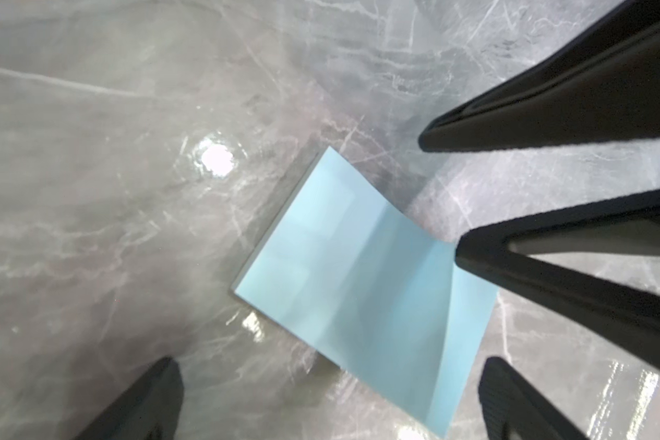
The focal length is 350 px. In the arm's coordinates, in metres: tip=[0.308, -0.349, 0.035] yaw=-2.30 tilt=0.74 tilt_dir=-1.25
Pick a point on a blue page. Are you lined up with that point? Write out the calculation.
Blue page: at (351, 278)
Spot straight below the gripper: (304, 352)
Offset right in the picture ≈ 0.013 m
Offset up in the picture ≈ 0.022 m
Picture right, in the arm's axes = (cos(yaw), sin(yaw)) = (cos(-2.30), sin(-2.30)) = (-0.666, -0.746)
Picture up, in the arm's axes = (-sin(yaw), cos(yaw)) = (0.746, -0.666)
Move = offset right × picture right + offset up × picture up = 0.013 × (-0.666, -0.746) + 0.022 × (0.746, -0.666) = (0.008, -0.024) m
Goal = tip + move = (0.308, -0.349) + (0.008, -0.024) = (0.316, -0.373) m
Length of the move = √(0.008² + (-0.024)²) = 0.025 m
Lined up (within 0.02 m)? 0.025 ≥ 0.02, so no
